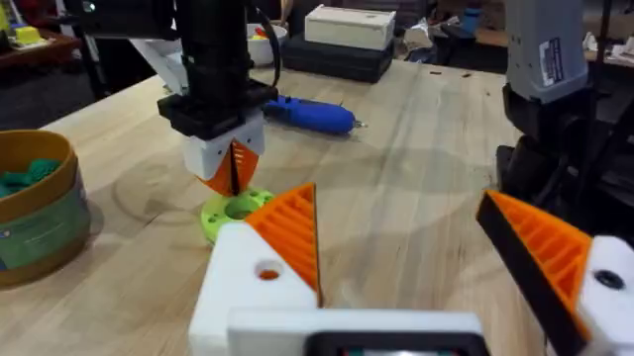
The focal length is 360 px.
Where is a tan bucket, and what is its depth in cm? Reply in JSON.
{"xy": [41, 218], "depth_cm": 31.3}
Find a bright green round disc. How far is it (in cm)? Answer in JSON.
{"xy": [238, 210], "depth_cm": 41.9}
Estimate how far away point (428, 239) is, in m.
0.402
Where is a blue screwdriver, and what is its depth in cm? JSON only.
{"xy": [308, 113], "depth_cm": 57.9}
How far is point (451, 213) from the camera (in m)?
0.441
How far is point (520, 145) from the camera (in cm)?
43.9
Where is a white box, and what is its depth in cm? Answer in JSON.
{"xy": [349, 28], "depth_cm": 78.0}
